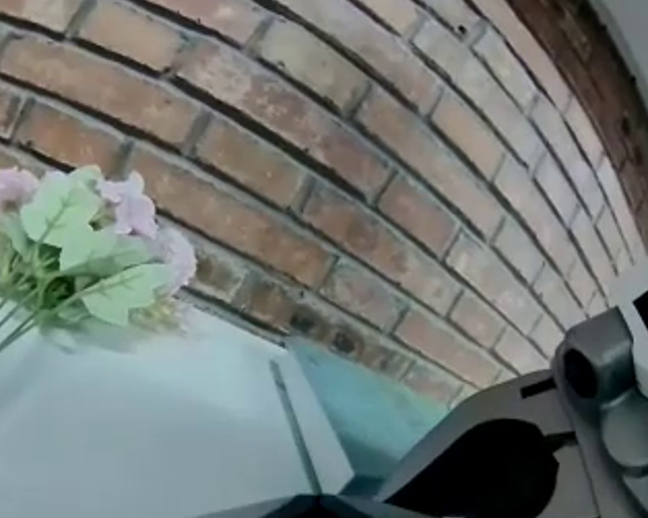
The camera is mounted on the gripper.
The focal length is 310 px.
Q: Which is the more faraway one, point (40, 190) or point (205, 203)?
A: point (205, 203)
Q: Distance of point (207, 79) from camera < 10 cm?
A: no
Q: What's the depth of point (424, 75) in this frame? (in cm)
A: roughly 33.9 cm
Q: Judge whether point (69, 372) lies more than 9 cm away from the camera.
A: yes
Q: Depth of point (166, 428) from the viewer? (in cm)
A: roughly 13.4 cm
